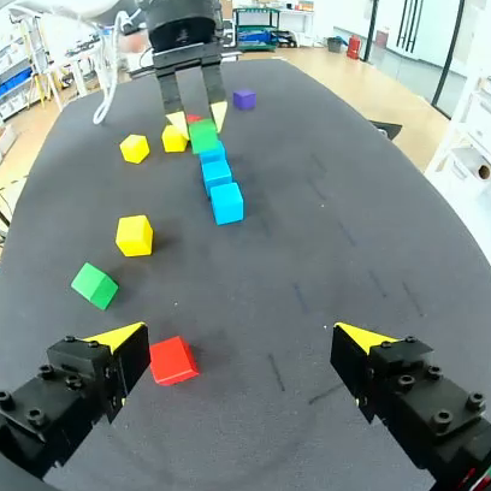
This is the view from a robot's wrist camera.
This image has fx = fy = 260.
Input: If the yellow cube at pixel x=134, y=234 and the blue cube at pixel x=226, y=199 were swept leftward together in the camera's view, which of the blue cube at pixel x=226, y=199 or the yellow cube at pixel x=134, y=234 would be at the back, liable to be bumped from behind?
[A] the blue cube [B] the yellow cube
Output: [A] the blue cube
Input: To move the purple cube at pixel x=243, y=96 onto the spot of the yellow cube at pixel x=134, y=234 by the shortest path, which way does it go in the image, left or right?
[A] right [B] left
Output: [B] left
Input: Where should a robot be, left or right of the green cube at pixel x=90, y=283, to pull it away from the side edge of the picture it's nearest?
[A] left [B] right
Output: [B] right
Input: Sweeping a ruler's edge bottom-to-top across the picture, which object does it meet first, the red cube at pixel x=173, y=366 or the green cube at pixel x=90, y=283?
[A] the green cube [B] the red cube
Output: [B] the red cube
